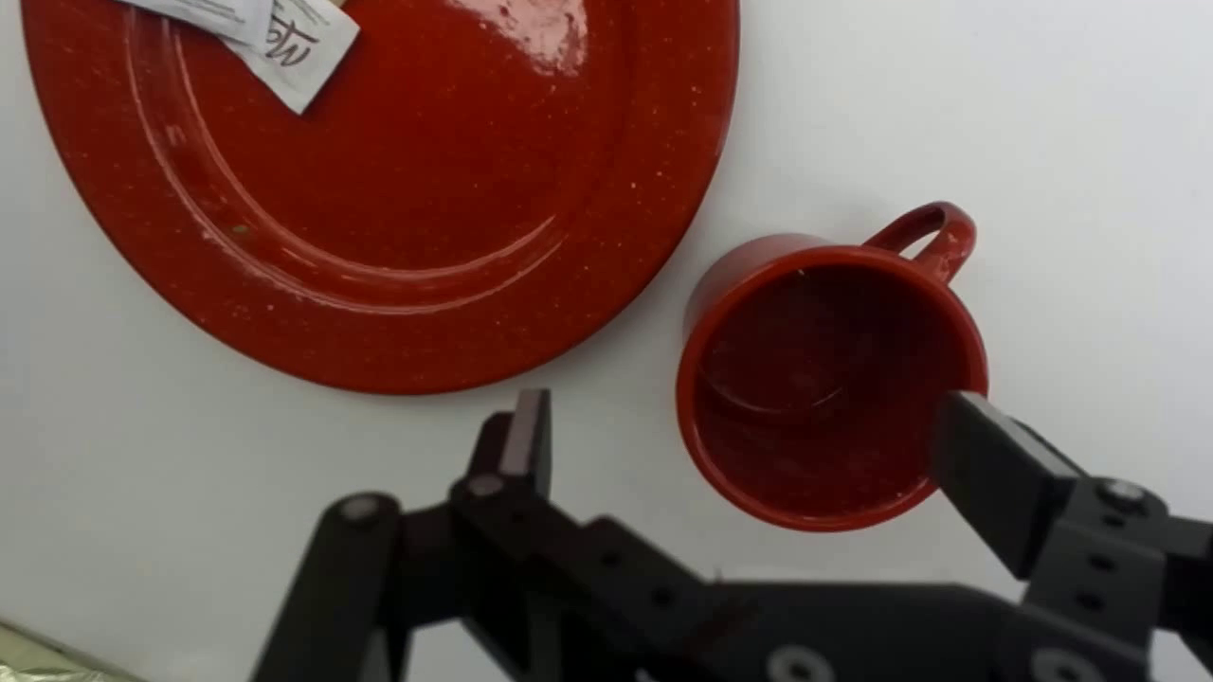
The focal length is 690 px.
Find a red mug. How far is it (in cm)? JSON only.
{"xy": [831, 349], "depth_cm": 29.0}
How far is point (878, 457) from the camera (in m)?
0.238
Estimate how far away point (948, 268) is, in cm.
21.0
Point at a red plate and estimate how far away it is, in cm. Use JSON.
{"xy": [406, 235], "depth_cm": 28.9}
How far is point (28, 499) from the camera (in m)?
0.339
